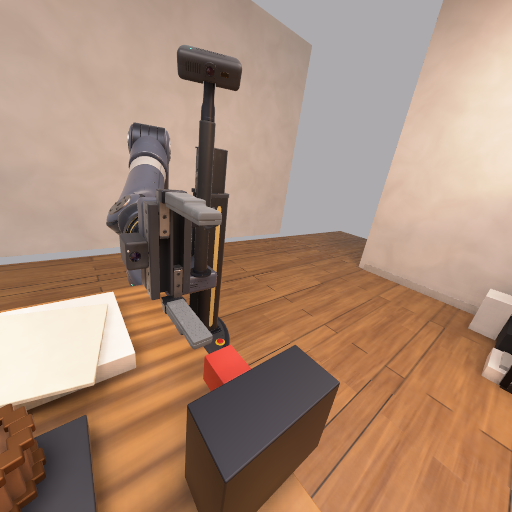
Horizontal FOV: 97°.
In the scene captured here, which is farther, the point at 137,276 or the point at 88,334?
the point at 137,276

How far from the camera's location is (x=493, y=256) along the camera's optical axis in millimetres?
2167

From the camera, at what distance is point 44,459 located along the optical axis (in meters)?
0.228

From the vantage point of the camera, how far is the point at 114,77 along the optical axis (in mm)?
2198

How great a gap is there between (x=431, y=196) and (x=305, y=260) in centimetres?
160.2

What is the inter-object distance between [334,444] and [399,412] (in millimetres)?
449

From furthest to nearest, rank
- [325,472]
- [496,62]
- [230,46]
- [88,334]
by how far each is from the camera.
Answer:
[230,46] → [496,62] → [325,472] → [88,334]

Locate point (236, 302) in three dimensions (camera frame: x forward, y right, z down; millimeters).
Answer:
(1954, -170, 406)

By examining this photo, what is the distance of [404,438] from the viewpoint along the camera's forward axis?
3.475 feet

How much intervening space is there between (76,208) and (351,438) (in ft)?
9.886

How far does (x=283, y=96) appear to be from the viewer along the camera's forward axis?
3.444m

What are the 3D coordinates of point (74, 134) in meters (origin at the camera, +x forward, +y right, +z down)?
(2.165, -1.755, -1.175)

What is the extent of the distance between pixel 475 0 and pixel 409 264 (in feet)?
8.344

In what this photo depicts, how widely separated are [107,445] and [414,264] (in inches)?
125.50

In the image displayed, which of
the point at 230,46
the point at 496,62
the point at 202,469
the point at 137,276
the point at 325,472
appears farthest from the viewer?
the point at 230,46

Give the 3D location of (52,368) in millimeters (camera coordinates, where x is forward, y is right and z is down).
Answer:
(317, -288, 159)

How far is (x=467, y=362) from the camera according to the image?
5.309ft

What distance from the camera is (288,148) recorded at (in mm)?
3863

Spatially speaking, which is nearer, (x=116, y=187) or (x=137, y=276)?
(x=137, y=276)

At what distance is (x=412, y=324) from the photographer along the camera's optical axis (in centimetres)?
199.4

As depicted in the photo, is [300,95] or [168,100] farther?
[300,95]

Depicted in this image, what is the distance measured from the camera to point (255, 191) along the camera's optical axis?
3749 mm

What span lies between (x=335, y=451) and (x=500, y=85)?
10.422ft
